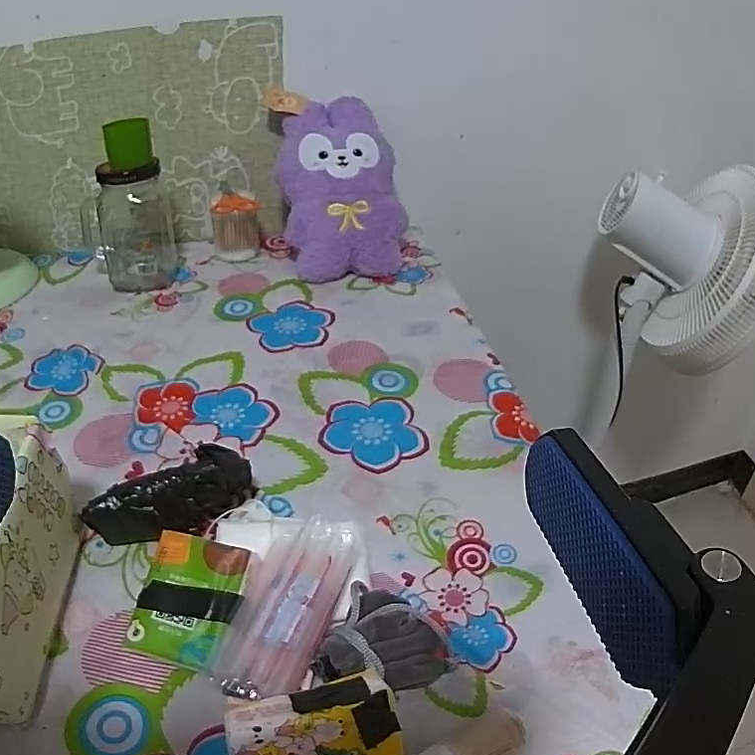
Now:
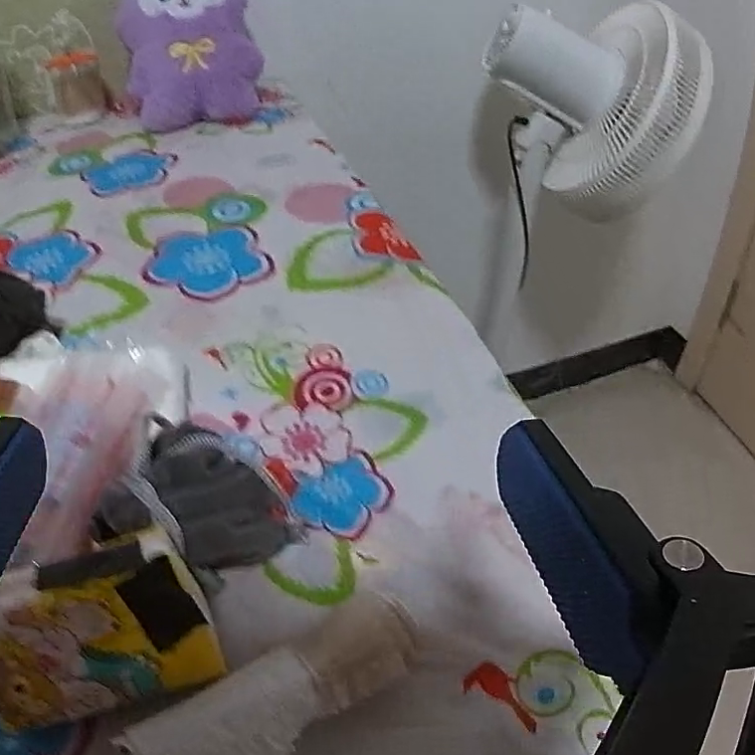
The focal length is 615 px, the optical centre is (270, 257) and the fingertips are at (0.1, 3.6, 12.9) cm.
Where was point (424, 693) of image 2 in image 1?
out of view
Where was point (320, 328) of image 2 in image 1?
[466, 504]
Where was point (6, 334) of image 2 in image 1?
[220, 498]
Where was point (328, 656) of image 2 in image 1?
[472, 750]
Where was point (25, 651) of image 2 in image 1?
[279, 751]
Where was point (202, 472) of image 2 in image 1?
[397, 629]
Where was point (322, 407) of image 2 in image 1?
[469, 572]
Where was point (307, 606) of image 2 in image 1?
[454, 716]
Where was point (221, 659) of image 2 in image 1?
[402, 752]
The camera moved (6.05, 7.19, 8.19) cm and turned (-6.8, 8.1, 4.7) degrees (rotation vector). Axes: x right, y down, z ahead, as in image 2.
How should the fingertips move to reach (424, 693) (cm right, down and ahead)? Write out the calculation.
In image 1: out of view, so can't triangulate
Depth ≈ 15.3 cm
Right of the camera ≈ 4.8 cm
Down from the camera ≈ 13.7 cm
From the fingertips = (right, down, depth) - fingertips = (4.8, 13.7, 15.3) - (0.1, 3.6, 12.9) = (4.7, 10.1, 2.4) cm
Between the fingers? no
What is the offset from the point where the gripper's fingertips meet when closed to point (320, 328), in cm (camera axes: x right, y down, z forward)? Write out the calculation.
In image 1: (466, 504)
Lens distortion: too large to triangulate
Depth ≈ 31.7 cm
Right of the camera = (x - centre x) * depth / focal length = (320 - 270) * 31.7 / 615 = 2.6 cm
Down from the camera = (y - centre y) * depth / focal length = (328 - 257) * 31.7 / 615 = 3.7 cm
From the fingertips = (right, down, depth) - fingertips = (2.6, 3.7, 31.7) - (0.1, 3.6, 12.9) = (2.5, 0.1, 18.8) cm
Between the fingers? no
